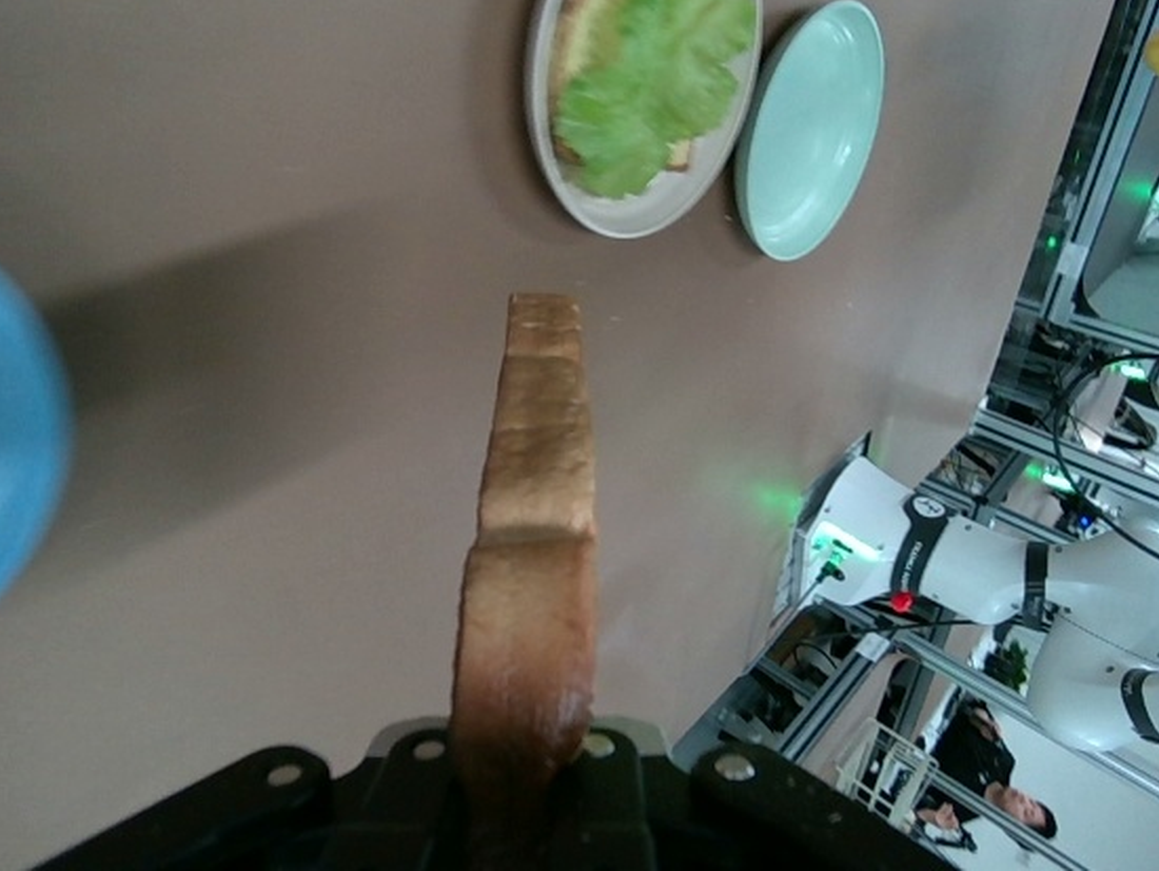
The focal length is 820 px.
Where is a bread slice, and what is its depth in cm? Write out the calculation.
Location: (527, 591)
Edge pixels: (464, 576), (595, 587)
Span in pixels = sqrt((595 - 464)^2 + (587 - 576)^2) = 131 px
Actual span: about 1.9 cm
Distance from the camera = focal length * actual span / span in pixels = 820 * 1.9 / 131 = 11.9 cm
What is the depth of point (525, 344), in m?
0.17
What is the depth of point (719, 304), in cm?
67.8
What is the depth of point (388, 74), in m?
0.37
